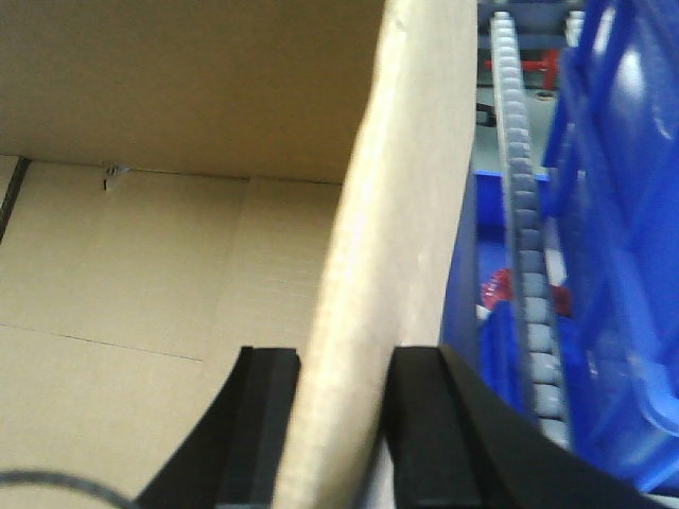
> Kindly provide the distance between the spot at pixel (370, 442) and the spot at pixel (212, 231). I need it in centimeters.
28.2 cm.
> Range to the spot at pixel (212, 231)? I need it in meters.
0.356 m.
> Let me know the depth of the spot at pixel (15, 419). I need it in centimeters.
33.7 cm.
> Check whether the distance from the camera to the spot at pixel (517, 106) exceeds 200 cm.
No.
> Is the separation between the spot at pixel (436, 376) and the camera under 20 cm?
Yes.
